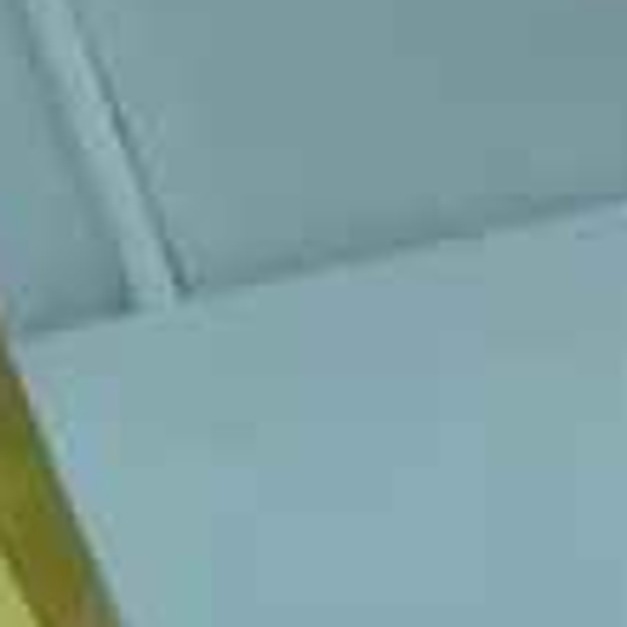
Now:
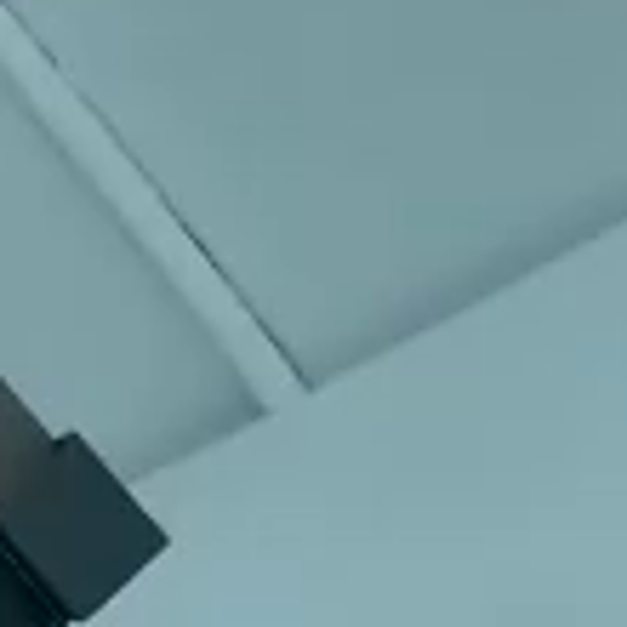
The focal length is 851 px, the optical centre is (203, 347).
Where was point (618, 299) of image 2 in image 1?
[508, 281]
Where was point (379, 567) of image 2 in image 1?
[230, 453]
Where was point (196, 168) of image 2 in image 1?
[141, 52]
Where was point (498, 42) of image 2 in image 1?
[466, 22]
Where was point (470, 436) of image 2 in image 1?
[341, 362]
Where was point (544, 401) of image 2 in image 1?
[419, 348]
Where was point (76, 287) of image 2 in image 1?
out of view
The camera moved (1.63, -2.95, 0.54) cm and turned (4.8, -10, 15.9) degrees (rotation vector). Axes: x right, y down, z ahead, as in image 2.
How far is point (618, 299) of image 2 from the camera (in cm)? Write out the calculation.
Match in image 1: (508, 281)
Lens distortion: too large to triangulate
Depth by eye ~ 40.3 cm
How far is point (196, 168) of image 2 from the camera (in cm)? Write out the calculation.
Match in image 1: (141, 52)
Lens distortion: too large to triangulate
Depth by eye ~ 67.3 cm
